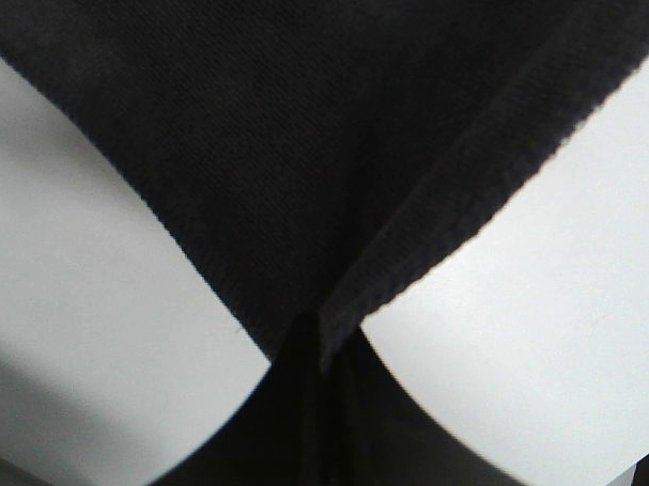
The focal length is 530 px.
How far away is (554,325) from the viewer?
0.206 m

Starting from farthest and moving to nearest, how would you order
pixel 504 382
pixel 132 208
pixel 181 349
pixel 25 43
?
pixel 504 382 > pixel 181 349 > pixel 132 208 > pixel 25 43

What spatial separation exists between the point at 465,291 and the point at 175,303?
10.2 centimetres

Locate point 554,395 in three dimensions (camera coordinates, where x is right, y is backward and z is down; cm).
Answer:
(9.5, -22.3, 6.3)

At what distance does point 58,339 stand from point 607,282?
0.196m

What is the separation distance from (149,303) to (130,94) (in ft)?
0.239

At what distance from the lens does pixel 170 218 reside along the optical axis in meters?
0.137

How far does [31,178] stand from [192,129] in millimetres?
55

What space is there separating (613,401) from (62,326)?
0.218m

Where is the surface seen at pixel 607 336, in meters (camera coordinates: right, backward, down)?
(0.111, -0.212, 0.037)

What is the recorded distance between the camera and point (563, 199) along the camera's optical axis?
0.181m

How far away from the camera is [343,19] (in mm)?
134

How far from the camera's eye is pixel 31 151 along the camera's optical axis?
0.150 meters

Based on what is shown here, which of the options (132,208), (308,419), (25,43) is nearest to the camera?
(308,419)

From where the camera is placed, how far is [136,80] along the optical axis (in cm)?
13.6

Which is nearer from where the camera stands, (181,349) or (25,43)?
(25,43)

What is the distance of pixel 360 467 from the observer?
0.065 meters

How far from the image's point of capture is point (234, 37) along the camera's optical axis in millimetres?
133

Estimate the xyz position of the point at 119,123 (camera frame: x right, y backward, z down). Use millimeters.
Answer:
(-53, -136, -31)

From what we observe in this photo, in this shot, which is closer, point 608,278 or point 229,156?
point 229,156

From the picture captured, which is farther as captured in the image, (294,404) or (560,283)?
(560,283)

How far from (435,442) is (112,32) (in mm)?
122

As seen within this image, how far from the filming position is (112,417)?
197mm
